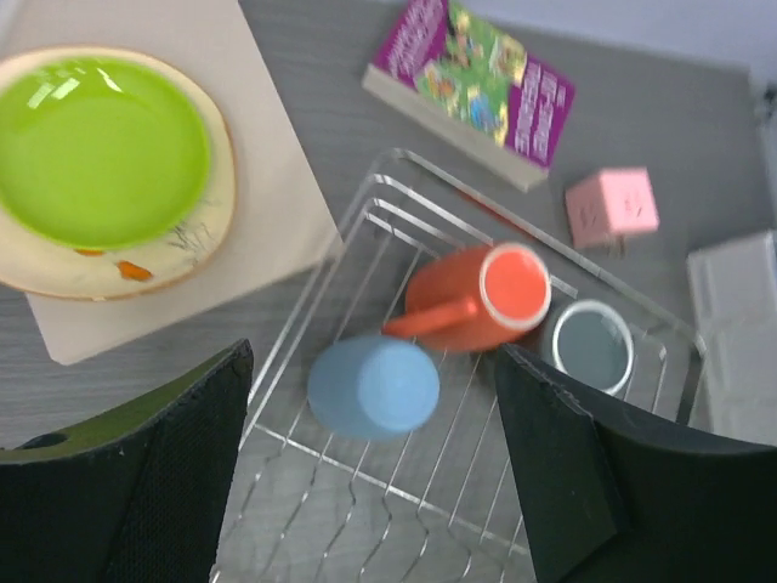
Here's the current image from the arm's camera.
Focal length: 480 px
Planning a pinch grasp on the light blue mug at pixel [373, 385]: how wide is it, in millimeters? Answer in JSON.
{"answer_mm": 62}
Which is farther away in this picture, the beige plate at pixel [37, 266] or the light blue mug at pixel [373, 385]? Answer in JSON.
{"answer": "beige plate"}
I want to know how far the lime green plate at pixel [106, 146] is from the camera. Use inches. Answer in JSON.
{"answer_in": 14.0}
